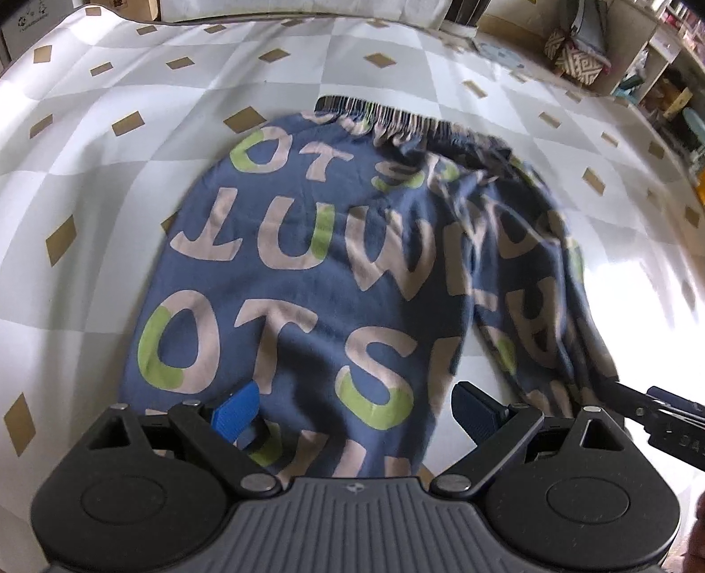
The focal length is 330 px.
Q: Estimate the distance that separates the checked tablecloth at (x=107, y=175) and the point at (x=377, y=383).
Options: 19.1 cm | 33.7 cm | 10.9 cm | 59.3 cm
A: 33.7 cm
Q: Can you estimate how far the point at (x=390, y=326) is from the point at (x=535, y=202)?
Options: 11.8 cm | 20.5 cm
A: 20.5 cm
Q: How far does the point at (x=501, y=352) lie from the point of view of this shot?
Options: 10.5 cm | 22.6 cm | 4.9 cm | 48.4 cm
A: 22.6 cm
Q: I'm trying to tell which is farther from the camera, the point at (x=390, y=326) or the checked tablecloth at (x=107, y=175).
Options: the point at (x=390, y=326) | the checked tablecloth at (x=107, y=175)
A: the checked tablecloth at (x=107, y=175)
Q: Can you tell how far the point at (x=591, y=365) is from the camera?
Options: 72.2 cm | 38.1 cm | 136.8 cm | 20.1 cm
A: 20.1 cm
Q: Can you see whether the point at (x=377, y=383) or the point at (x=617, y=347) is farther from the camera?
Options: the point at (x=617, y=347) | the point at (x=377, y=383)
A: the point at (x=617, y=347)
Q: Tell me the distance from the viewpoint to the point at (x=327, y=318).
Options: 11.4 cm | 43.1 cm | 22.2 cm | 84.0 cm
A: 22.2 cm
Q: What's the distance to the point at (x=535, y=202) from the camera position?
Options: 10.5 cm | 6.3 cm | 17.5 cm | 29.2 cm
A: 29.2 cm
